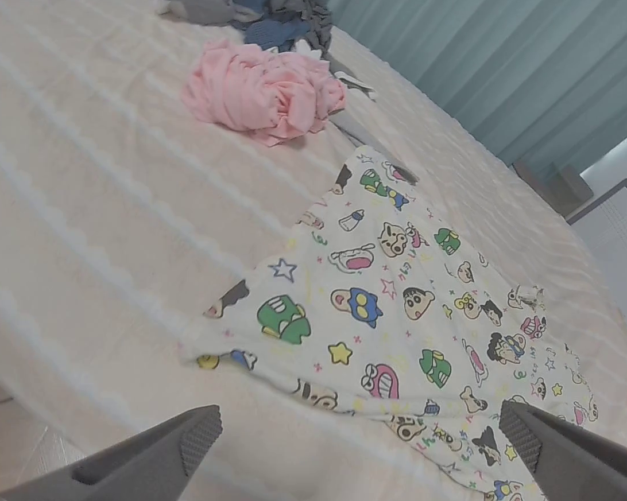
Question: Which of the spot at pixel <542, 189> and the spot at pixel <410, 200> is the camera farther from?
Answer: the spot at pixel <542, 189>

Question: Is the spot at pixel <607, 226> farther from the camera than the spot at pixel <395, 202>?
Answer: yes

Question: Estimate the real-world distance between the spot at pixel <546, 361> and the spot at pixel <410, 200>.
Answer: 37.6 cm

